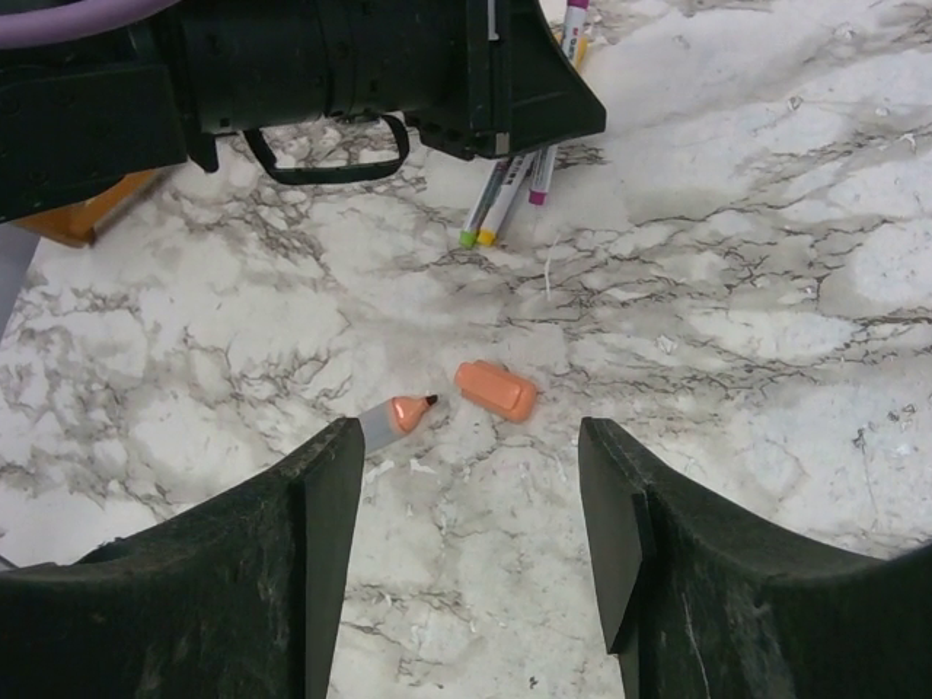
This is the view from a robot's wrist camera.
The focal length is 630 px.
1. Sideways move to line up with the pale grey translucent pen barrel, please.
0.056 meters left, approximately.
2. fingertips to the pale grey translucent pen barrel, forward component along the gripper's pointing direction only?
0.127 meters along the approach axis.
